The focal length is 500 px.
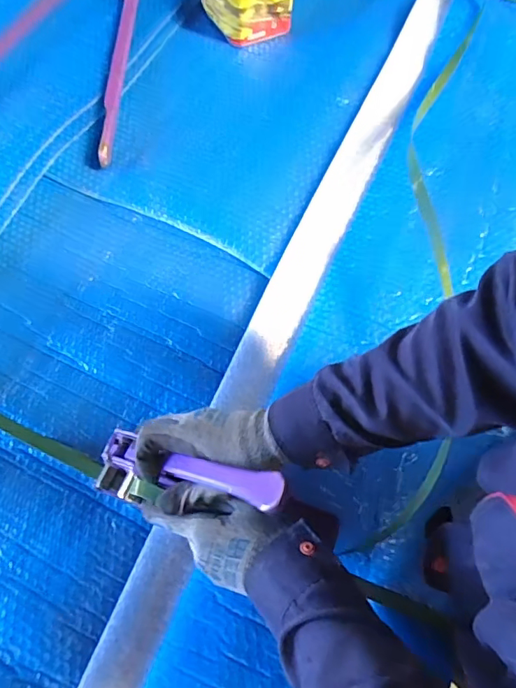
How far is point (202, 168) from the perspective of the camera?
0.70m

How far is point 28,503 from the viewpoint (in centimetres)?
52.4

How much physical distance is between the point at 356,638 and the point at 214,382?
308 millimetres

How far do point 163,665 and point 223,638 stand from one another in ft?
0.20

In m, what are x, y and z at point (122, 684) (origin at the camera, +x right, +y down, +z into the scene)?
(-0.126, 0.317, 0.458)

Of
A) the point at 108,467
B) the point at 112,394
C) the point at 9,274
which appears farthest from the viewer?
the point at 9,274

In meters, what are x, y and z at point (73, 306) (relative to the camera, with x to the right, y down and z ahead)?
(-0.235, -0.047, 0.629)

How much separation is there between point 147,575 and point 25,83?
2.339ft

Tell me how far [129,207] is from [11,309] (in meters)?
0.21

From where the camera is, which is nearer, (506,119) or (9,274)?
(9,274)

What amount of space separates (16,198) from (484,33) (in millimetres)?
714

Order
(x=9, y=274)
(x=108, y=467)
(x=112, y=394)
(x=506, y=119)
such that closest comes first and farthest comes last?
(x=108, y=467)
(x=112, y=394)
(x=9, y=274)
(x=506, y=119)

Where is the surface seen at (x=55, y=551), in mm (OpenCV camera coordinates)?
(-207, 212, 501)

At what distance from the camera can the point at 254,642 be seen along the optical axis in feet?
1.56

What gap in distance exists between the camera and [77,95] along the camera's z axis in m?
0.74

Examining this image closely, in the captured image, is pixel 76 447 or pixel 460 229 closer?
pixel 76 447

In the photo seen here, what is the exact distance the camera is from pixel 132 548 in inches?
19.98

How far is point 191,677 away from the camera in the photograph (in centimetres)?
46.0

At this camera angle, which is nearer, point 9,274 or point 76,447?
point 76,447

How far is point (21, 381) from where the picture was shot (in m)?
0.58

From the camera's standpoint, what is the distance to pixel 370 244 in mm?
640

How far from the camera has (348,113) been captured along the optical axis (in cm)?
74.3

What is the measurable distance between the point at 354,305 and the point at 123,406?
30.0cm
